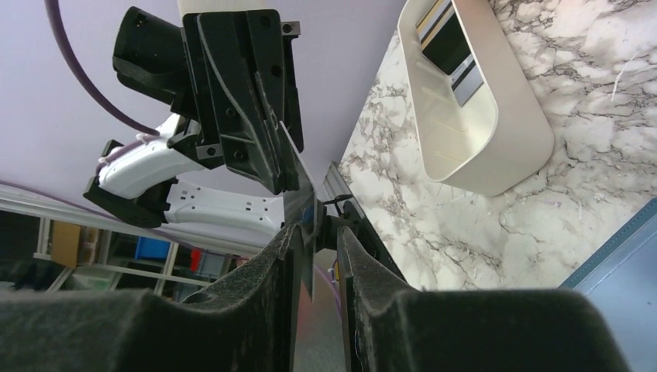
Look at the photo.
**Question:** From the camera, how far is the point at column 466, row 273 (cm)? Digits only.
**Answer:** 37.5

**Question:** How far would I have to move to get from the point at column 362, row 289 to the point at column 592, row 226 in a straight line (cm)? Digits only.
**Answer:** 27.8

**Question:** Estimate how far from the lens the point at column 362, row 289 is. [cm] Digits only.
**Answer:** 7.6

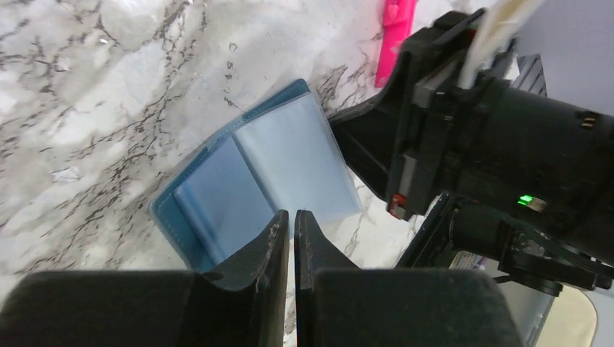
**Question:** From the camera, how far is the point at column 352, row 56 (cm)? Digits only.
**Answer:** 26.7

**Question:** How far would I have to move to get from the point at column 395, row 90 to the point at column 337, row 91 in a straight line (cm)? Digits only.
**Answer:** 11.6

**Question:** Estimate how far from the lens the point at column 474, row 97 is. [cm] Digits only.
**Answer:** 13.0

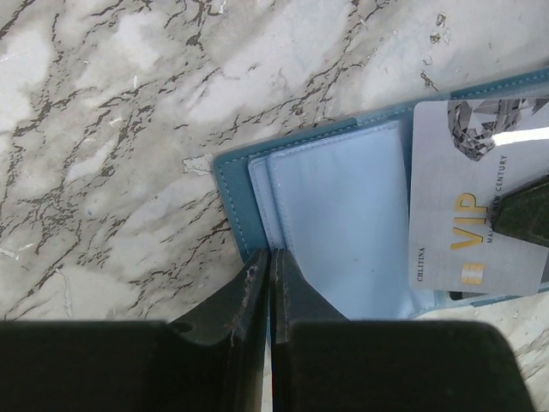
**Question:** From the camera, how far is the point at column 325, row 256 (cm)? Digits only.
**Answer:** 15.7

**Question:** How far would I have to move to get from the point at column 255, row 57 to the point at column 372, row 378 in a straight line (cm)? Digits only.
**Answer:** 12.5

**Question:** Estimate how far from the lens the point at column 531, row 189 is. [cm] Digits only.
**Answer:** 13.0

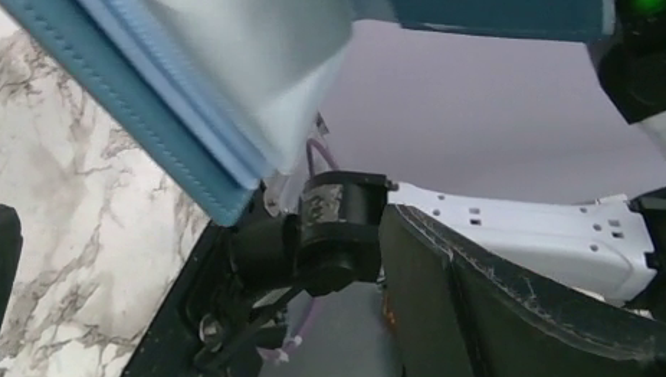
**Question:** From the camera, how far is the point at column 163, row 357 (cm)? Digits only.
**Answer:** 45.0

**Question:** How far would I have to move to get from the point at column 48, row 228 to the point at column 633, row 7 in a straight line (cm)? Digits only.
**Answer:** 34.4

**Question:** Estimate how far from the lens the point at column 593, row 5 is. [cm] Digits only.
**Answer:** 14.7

